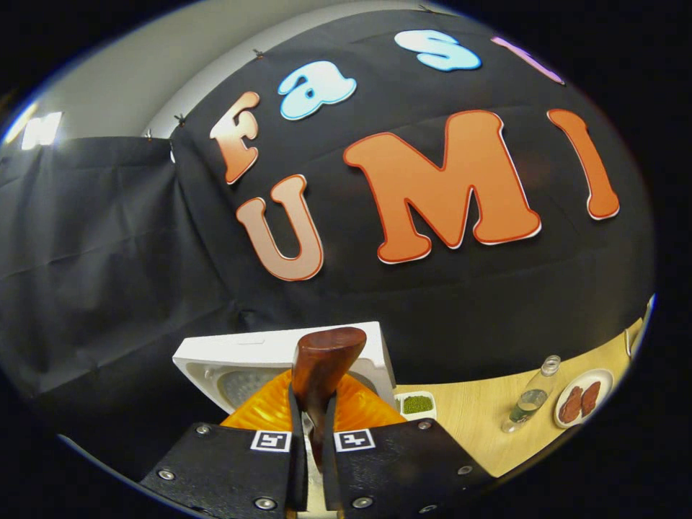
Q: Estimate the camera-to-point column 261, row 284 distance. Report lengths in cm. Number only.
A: 66.7
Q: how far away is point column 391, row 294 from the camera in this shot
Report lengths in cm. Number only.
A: 50.7
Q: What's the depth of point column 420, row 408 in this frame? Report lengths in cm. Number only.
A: 41.2
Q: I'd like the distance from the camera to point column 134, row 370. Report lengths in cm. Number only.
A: 44.0
